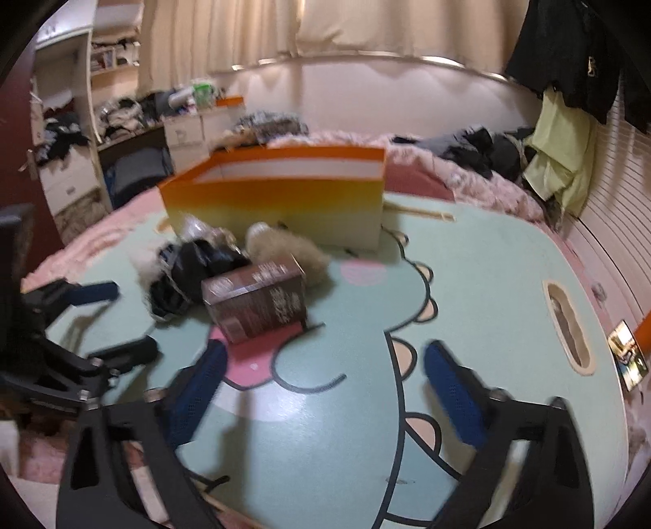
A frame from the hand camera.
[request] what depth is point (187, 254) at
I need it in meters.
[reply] about 0.147 m
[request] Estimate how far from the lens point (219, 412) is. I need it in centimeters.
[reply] about 10.4 cm
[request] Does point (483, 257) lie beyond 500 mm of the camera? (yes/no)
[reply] no
